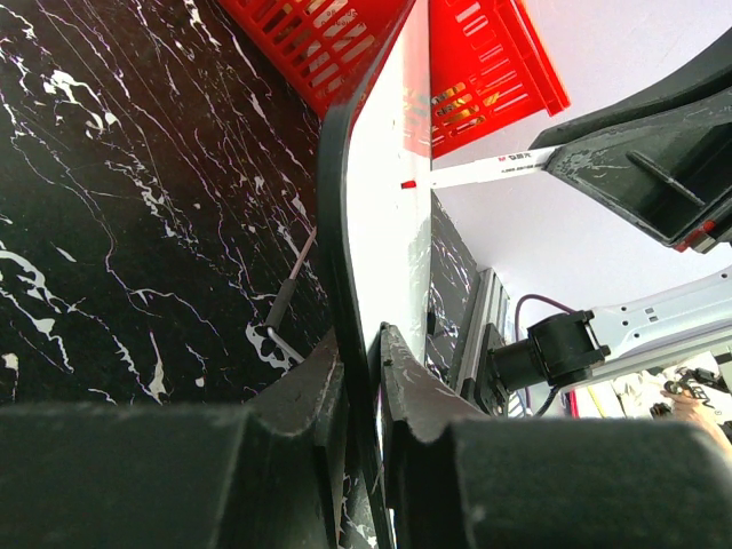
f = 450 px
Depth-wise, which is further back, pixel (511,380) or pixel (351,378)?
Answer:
pixel (511,380)
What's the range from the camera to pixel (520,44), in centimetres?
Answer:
43.5 centimeters
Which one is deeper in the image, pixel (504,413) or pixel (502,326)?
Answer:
pixel (502,326)
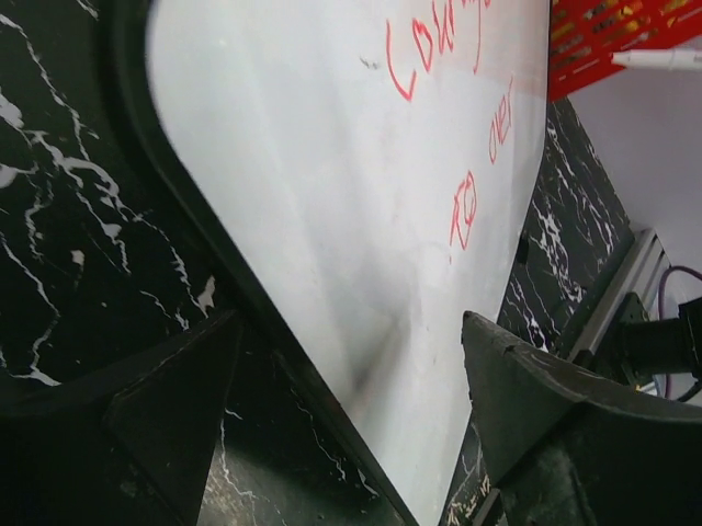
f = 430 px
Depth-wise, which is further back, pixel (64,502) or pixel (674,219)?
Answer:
pixel (674,219)
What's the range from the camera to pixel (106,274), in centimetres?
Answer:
21.1 centimeters
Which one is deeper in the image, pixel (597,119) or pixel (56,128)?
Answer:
pixel (597,119)
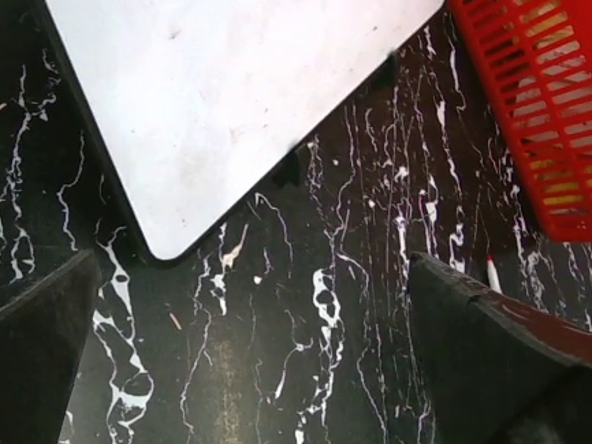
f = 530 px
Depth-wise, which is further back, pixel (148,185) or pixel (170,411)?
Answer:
pixel (170,411)
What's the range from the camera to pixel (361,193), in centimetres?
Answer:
45.1 centimeters
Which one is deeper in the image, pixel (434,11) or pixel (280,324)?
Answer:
pixel (434,11)
